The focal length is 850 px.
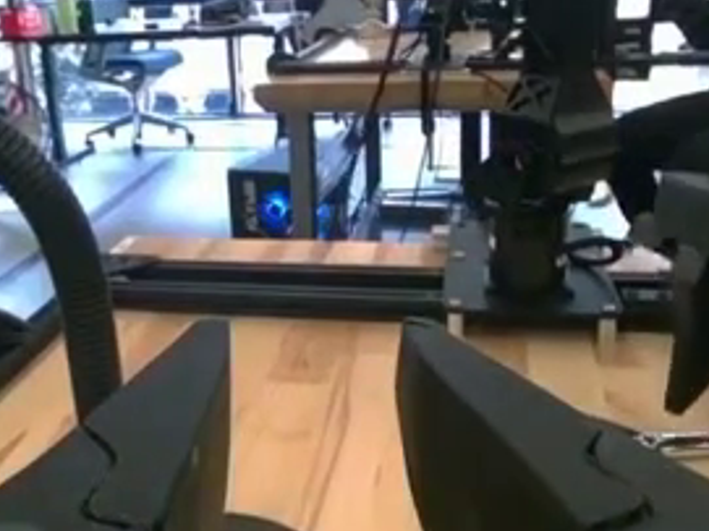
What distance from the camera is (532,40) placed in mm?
599

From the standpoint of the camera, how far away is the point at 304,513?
459 mm

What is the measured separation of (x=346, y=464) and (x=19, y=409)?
0.756 feet

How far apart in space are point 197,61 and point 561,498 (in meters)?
4.57

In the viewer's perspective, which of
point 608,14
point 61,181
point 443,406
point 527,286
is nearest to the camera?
point 443,406

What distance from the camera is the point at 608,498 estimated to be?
0.07 m

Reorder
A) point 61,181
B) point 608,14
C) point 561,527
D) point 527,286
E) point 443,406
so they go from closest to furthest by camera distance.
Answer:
point 561,527 → point 443,406 → point 61,181 → point 608,14 → point 527,286

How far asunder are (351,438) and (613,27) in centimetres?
32.7

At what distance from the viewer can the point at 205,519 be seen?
0.08 meters

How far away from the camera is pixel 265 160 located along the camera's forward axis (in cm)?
264.0

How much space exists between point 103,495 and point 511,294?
2.049 ft

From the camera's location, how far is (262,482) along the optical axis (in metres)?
0.48

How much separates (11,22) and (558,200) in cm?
415.1

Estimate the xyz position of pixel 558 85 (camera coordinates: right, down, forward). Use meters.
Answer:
(0.140, -0.126, 0.606)

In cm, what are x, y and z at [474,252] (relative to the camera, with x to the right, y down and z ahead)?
(9.8, -1.2, 73.5)

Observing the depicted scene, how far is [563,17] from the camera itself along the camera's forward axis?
1.916ft

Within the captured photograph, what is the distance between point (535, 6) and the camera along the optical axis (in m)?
0.59

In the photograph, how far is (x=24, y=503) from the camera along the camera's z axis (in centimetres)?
6.0

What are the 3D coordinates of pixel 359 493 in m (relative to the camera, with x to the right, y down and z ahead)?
(0.001, 0.124, 0.476)

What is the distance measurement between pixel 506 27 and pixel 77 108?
4276 mm

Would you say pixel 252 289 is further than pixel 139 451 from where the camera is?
Yes

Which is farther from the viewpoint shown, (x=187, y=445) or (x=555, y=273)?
(x=555, y=273)

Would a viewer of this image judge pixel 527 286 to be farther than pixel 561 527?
Yes
